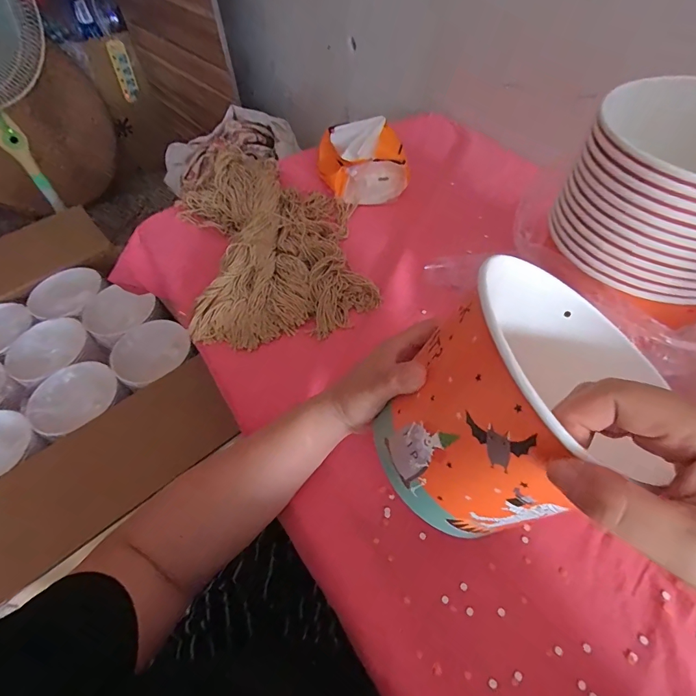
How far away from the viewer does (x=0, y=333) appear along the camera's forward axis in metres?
0.906

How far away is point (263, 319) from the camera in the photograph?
45.1 centimetres

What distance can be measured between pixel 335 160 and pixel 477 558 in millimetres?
588

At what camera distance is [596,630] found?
11.20 inches

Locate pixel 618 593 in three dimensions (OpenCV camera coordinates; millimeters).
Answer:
(206, 187, 296)

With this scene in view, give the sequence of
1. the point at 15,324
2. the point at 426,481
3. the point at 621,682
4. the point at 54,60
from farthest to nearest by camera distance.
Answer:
1. the point at 54,60
2. the point at 15,324
3. the point at 621,682
4. the point at 426,481

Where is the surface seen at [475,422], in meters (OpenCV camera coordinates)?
(0.066, 0.039, 0.202)

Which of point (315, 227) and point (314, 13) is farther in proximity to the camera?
point (314, 13)

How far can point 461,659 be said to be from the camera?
0.915ft

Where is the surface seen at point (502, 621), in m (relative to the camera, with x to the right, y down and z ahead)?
(0.115, 0.204, 0.290)

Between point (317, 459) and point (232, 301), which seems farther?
point (232, 301)

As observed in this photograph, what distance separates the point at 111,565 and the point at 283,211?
16.82 inches

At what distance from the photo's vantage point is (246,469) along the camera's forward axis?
31.6cm

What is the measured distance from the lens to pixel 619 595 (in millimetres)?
296

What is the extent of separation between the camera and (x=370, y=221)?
56.6cm

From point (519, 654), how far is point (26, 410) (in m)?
0.904

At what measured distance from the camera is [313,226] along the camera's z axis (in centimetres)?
50.7

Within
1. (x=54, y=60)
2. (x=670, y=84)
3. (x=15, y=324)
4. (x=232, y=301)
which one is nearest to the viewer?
(x=670, y=84)

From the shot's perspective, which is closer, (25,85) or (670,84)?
(670,84)

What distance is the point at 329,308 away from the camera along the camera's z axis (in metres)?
0.457

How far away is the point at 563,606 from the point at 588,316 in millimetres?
221

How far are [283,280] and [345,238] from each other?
0.131 metres

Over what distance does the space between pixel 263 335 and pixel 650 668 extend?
426mm
